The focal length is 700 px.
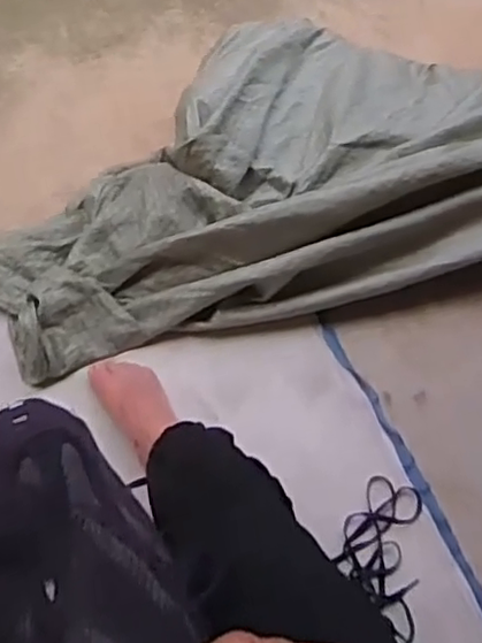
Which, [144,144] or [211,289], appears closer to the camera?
[211,289]

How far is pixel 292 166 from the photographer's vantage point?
1106 mm

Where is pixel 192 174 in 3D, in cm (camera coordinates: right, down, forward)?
(-7.2, -22.1, 102.8)

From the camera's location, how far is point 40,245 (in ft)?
3.471

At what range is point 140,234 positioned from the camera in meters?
1.037

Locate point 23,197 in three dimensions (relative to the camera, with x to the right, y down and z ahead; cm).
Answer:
(-35.6, -20.4, 112.8)

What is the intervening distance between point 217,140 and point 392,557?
23.38 inches

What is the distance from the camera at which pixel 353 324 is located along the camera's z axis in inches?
43.66

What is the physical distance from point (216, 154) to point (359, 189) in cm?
22.0

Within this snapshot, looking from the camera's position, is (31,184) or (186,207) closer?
(186,207)

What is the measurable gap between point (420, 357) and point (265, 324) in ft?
0.780

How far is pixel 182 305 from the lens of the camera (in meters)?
1.035

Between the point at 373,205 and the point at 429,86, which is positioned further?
the point at 429,86

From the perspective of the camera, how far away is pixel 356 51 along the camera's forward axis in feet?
4.074

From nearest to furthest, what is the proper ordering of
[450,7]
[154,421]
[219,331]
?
[154,421] < [219,331] < [450,7]

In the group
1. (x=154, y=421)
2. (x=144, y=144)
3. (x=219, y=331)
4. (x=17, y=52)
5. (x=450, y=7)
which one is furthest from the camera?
(x=450, y=7)

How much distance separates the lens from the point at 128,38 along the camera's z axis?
4.627ft

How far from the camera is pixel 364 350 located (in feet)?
3.593

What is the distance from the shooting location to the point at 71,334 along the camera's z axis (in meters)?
1.013

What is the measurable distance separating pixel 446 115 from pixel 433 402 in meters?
0.465

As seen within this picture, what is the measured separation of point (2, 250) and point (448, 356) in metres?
0.685

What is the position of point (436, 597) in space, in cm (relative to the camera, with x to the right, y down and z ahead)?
(23.3, 31.1, 94.7)

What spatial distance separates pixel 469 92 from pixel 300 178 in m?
0.382
